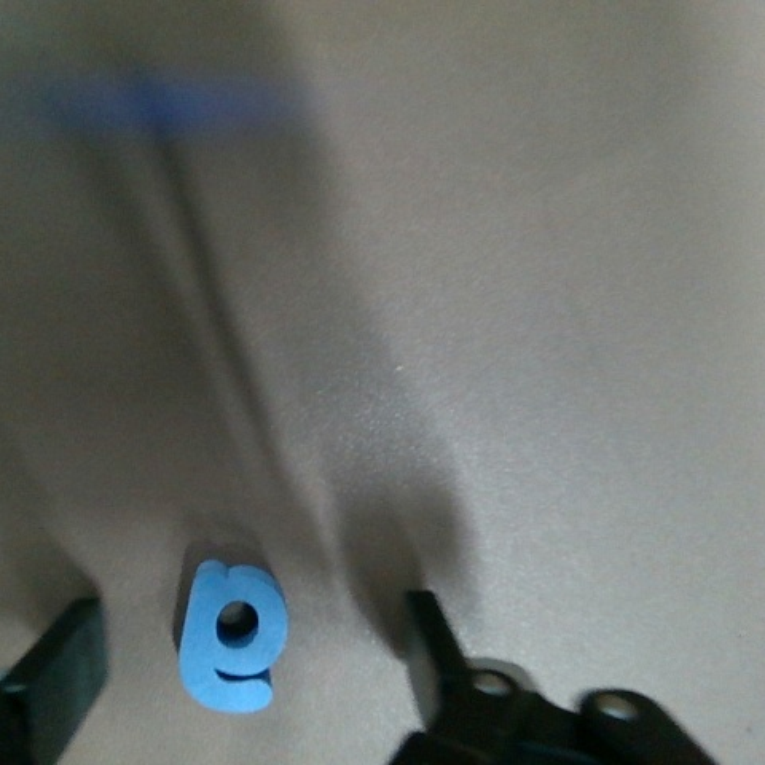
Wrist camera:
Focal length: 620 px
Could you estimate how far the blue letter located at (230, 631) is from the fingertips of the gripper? 17 millimeters
